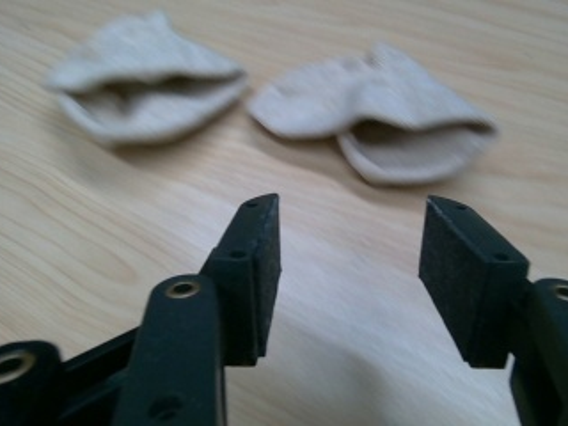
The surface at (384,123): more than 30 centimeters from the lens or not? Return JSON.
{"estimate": false}
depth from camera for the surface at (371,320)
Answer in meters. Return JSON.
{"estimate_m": 0.139}
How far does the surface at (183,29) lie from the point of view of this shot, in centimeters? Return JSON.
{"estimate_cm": 26.5}
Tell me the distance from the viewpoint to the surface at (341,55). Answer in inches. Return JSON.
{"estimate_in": 9.7}
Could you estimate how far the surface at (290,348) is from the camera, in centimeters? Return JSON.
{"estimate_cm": 13.4}
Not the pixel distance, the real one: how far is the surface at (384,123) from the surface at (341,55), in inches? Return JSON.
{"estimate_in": 3.5}
